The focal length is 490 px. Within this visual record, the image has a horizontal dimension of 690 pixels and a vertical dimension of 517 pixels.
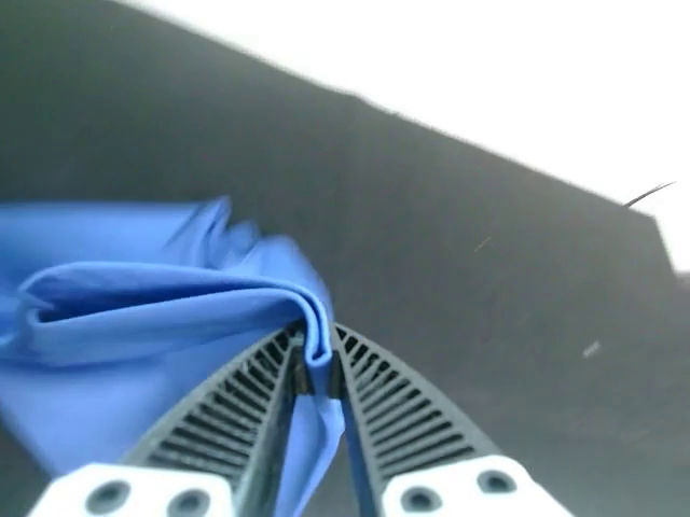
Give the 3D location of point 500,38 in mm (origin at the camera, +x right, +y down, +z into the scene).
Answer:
(151, -202, 463)

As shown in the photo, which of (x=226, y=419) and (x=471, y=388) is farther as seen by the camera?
(x=471, y=388)

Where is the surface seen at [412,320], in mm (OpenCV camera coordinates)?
(59, 55, 395)

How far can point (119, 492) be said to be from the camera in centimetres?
7.5

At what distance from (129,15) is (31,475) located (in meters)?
0.379

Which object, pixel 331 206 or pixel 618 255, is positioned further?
pixel 618 255

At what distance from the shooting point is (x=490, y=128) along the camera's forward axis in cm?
54.2

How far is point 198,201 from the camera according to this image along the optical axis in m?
0.370

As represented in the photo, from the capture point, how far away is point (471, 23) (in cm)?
45.3

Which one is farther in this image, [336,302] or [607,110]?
[607,110]

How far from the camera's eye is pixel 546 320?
0.454 metres

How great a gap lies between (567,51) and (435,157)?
0.512 ft

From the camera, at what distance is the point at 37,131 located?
348mm

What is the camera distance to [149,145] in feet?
1.242

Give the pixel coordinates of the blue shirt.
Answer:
[162,301]

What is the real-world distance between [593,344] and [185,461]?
46.5cm

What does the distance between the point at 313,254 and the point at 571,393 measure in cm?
25.2

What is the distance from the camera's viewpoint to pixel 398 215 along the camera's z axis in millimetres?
447
